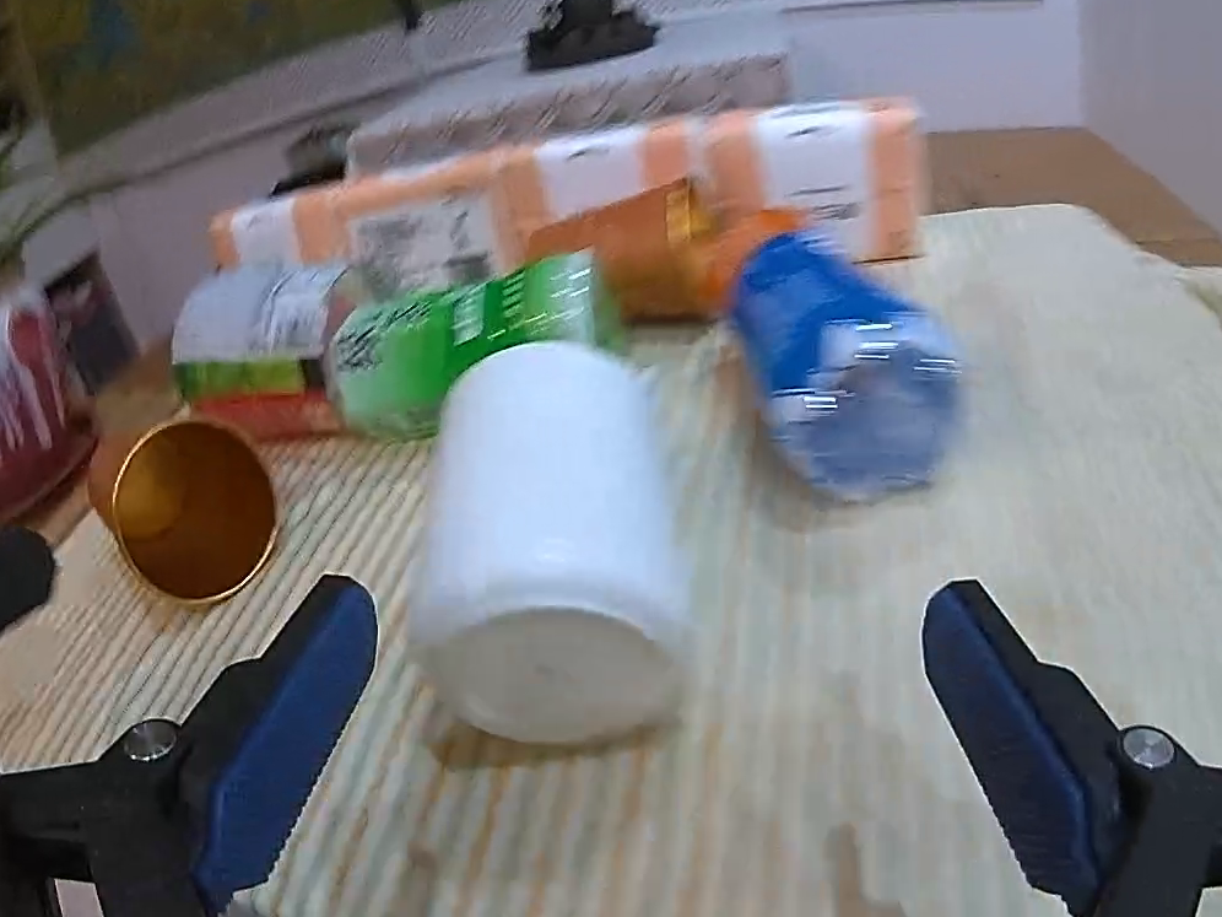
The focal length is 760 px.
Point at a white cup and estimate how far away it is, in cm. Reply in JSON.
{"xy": [551, 613], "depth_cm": 15.9}
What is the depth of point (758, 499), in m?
0.27
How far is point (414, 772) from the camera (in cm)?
18.9
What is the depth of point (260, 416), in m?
0.33
